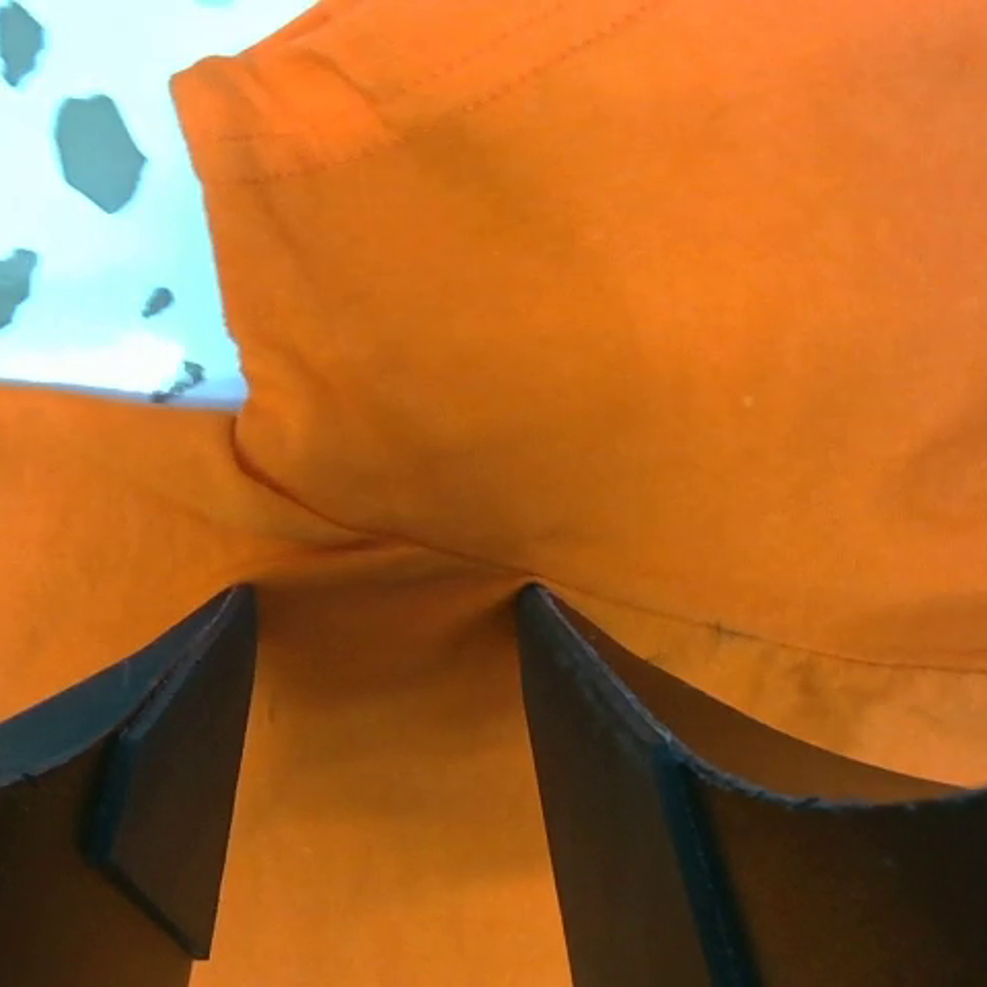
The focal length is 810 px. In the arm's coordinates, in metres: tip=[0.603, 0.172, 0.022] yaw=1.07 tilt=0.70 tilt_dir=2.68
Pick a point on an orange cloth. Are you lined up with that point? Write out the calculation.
Orange cloth: pixel (632, 303)
Going straight down, the gripper lands at: (383, 603)
Gap right in the picture ~ 0.041 m
Gap up in the picture ~ 0.053 m
Picture right, in the arm's axes = (cos(yaw), sin(yaw)) = (cos(1.07), sin(1.07)) = (0.480, 0.877)
Picture up, in the arm's axes = (-sin(yaw), cos(yaw)) = (-0.877, 0.480)
Move = gap right * picture right + gap up * picture up = 0.041 * (0.480, 0.877) + 0.053 * (-0.877, 0.480) = (-0.027, 0.061) m
Target = tip + move = (0.603, 0.172) + (-0.027, 0.061) = (0.576, 0.233) m
Distance to move = sqrt((-0.027)**2 + 0.061**2) = 0.067 m
Lined up (within 0.02 m)? 0.067 >= 0.02, so no
